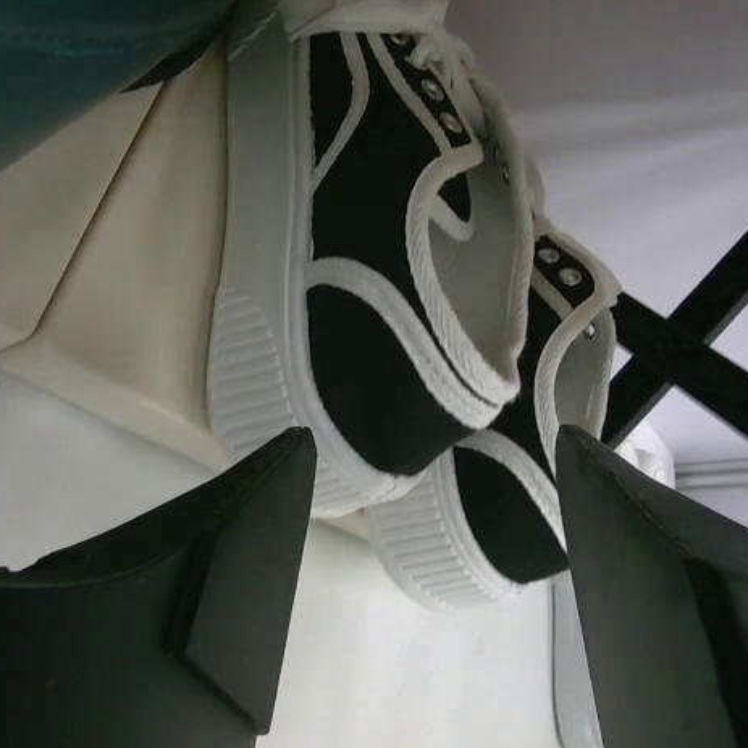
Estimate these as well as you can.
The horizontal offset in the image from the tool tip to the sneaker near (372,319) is 0.6 inches left.
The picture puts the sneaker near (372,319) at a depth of 6.6 inches.
